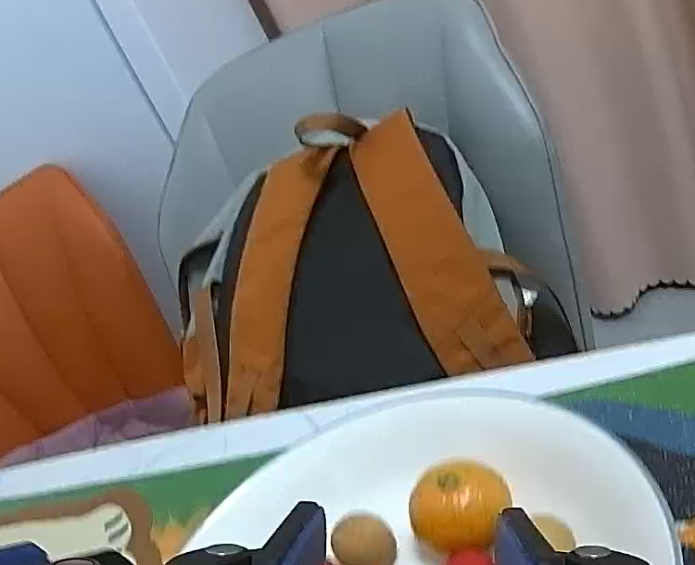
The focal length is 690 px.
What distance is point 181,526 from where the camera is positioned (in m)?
0.358

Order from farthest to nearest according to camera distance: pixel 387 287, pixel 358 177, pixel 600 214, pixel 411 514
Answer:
pixel 600 214
pixel 358 177
pixel 387 287
pixel 411 514

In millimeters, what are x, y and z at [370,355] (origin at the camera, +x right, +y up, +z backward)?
(19, -60, -572)

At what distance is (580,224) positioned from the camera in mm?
1370

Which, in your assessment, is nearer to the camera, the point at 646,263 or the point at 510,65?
the point at 510,65

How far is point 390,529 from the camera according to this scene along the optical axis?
0.867 feet

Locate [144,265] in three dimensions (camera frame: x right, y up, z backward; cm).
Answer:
(-31.3, 3.0, -103.6)

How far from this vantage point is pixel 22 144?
3.352ft

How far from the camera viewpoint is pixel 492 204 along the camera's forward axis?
593 millimetres

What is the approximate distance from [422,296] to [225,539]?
320mm

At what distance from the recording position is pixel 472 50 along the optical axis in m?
0.605

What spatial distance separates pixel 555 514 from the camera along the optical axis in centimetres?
22.9

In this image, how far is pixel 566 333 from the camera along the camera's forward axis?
1.911ft

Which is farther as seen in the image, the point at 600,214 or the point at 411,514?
the point at 600,214

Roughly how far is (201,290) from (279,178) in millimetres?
137

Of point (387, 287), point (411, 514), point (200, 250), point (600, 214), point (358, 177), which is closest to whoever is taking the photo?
point (411, 514)

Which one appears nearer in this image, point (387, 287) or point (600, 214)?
point (387, 287)

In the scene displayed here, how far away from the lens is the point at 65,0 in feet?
2.934

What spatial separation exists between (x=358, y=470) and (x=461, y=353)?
10.82 inches

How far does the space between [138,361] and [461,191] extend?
0.624 meters

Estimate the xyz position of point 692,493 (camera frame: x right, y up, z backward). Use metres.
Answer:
(0.132, -0.079, -0.232)

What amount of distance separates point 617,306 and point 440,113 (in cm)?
97.2

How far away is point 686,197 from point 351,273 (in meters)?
0.989
